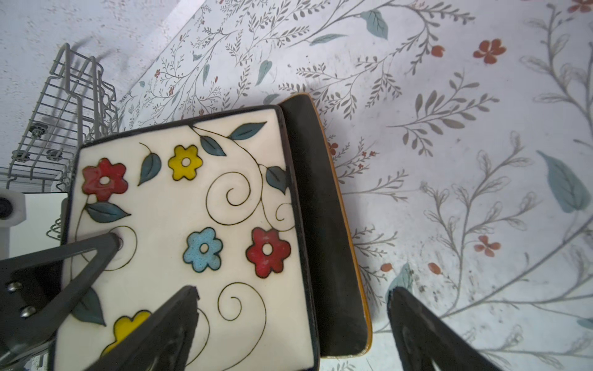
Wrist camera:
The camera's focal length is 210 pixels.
would 160 mm of forward travel leave the gripper short of the dark brown plate near (323, 209)
Return JSON. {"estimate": false}
What's the left-right separation from the fingertips to the dark brown plate near (323, 209)? Give it in mm. Return JSON. Count right as positive. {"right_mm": 26}
